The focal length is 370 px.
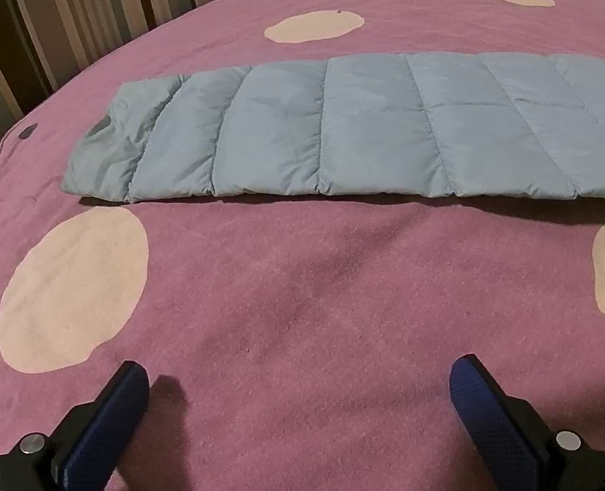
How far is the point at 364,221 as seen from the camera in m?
0.140

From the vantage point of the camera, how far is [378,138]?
16.0 centimetres

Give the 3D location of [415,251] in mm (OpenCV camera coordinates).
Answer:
(41, 2, 129)

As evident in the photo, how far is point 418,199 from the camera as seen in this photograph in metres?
0.143

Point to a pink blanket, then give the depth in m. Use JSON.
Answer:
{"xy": [294, 316], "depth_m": 0.120}

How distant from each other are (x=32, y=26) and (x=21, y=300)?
505 mm

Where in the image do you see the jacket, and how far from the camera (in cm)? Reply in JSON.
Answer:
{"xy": [415, 128], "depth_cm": 16.1}

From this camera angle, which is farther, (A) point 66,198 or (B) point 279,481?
(A) point 66,198

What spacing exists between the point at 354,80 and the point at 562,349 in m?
0.175

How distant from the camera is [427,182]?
0.140m

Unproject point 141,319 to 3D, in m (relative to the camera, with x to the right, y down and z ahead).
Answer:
(-0.061, 0.028, 0.129)

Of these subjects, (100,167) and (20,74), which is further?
(20,74)

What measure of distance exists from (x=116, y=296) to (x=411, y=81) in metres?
0.187

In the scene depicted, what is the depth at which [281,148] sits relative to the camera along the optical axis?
0.167 metres

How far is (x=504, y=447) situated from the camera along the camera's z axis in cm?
6.7

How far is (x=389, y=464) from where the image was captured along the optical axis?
84 millimetres

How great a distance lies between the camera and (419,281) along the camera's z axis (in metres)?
0.122

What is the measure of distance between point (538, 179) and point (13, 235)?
0.295 meters

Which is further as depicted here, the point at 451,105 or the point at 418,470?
the point at 451,105
